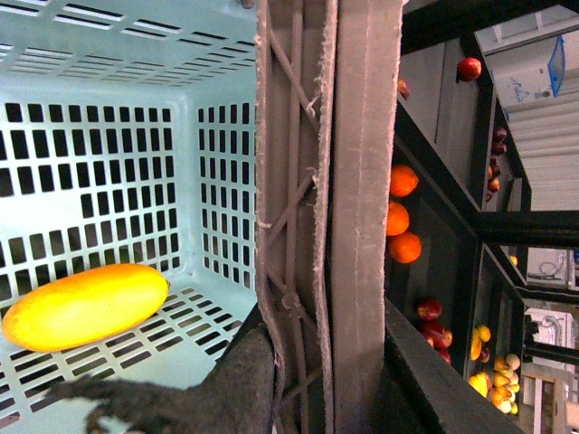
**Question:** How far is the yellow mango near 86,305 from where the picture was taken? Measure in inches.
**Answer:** 11.1in

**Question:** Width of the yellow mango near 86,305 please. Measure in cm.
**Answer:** 5.7cm

